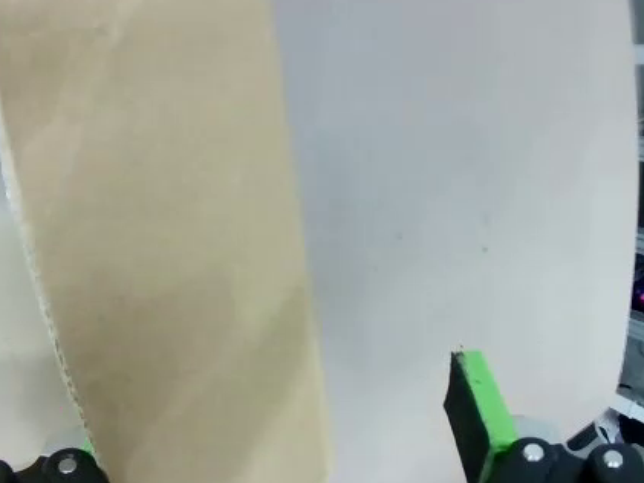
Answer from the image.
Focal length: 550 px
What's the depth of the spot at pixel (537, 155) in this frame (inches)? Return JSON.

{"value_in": 15.9}

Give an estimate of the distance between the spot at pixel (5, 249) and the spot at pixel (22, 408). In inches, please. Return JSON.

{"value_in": 3.7}

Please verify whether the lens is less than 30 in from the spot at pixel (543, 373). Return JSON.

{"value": true}

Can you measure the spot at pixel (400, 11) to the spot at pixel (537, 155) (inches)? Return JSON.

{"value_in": 6.5}

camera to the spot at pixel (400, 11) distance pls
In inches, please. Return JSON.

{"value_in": 12.7}

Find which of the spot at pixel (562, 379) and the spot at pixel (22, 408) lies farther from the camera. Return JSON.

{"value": "spot at pixel (562, 379)"}

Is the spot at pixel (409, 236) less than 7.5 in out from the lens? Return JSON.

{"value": false}

